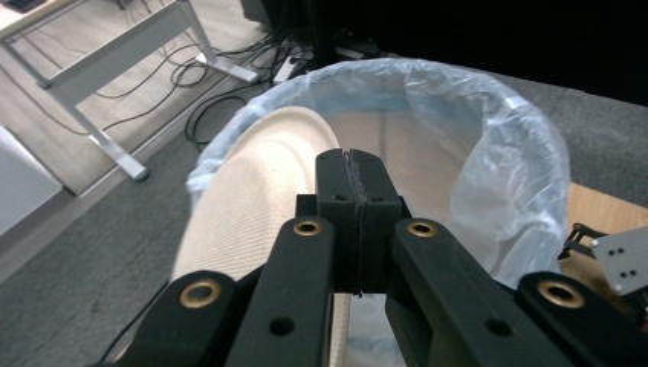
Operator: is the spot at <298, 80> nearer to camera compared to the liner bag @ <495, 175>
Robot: no
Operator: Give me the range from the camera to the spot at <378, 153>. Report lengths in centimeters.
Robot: 35.7cm, roughly.
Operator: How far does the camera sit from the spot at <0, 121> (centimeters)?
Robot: Roughly 202.1cm.
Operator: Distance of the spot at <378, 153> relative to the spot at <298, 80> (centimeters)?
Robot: ~12.1cm
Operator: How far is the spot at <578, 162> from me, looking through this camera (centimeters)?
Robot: 121.6cm, roughly.
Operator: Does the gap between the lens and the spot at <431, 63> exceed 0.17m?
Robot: yes
